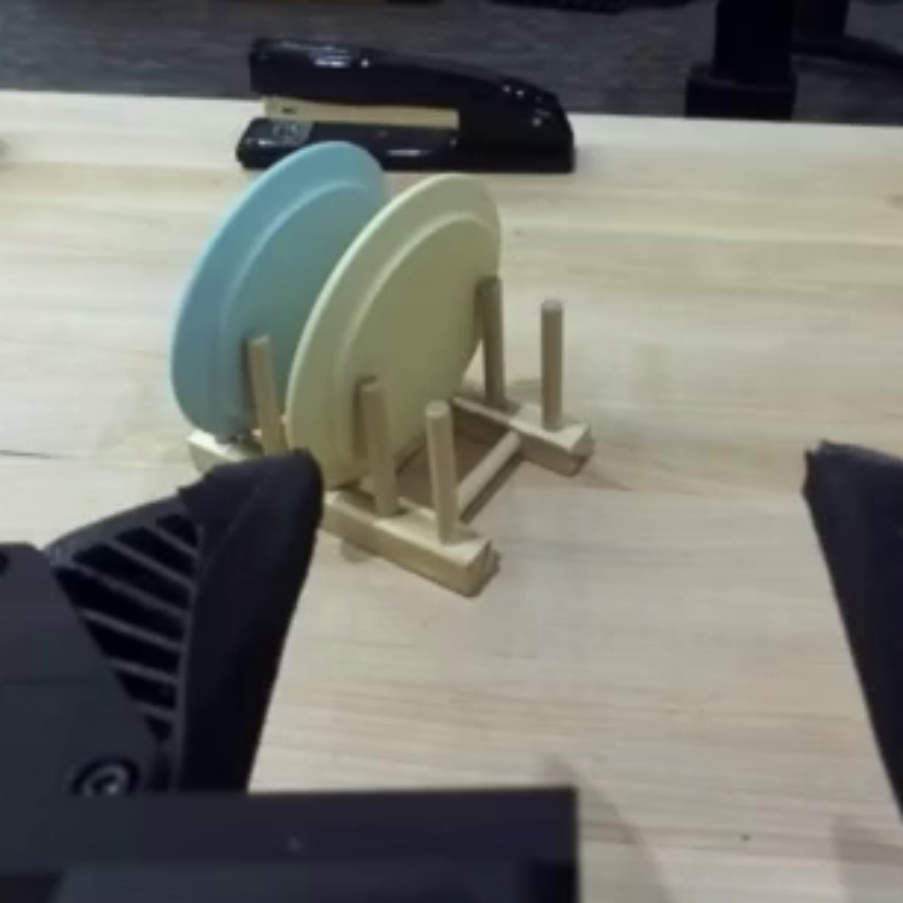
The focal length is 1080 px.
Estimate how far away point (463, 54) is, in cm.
290.0
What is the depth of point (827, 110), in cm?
252.3
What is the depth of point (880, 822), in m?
0.302
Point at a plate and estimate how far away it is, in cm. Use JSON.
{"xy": [313, 201], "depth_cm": 35.4}
